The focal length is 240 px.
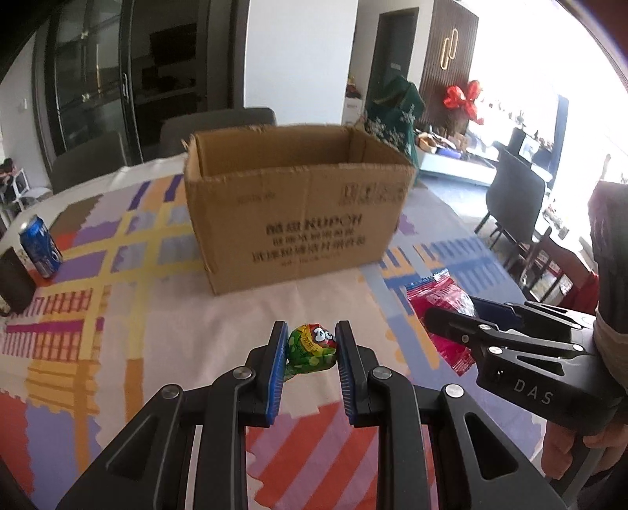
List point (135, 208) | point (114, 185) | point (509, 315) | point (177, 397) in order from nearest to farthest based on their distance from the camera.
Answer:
1. point (177, 397)
2. point (509, 315)
3. point (135, 208)
4. point (114, 185)

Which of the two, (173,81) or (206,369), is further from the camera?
(173,81)

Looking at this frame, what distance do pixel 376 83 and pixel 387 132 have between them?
3.365 m

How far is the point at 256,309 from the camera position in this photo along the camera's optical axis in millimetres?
262

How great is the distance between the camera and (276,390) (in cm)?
7.8

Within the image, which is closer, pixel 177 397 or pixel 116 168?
pixel 177 397

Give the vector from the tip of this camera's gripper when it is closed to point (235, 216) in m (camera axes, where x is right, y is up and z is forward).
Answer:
(-0.064, 0.078, 0.065)

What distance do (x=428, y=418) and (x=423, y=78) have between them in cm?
276.5

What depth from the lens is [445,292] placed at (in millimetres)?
155

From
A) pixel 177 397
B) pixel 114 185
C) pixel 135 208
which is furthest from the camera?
pixel 114 185

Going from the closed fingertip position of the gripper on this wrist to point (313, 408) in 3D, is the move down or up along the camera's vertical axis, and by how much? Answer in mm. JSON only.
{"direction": "down", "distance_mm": 95}

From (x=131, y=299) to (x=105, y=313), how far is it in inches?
1.78

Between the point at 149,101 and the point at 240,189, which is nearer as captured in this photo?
the point at 240,189

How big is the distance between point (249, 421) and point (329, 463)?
0.155 metres

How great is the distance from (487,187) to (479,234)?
137.1cm

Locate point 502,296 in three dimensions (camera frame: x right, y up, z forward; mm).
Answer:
(317, -50, 306)

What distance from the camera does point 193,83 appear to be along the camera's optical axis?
219.9 centimetres

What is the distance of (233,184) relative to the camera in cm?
17.3

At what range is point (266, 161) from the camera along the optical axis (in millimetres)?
306

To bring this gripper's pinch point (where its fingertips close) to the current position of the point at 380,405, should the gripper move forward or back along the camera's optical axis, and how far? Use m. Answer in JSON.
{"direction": "back", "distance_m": 0.064}

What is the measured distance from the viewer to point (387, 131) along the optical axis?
0.386 meters

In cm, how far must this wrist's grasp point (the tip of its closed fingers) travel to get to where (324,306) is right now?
14.4

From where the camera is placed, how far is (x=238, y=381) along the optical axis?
0.073 meters

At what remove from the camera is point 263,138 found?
280mm

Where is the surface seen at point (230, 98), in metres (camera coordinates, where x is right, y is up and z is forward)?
(-0.459, 0.957, 1.069)

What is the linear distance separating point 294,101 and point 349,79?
2755 millimetres

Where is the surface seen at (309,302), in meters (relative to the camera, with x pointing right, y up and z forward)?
(-0.002, -0.041, 0.276)
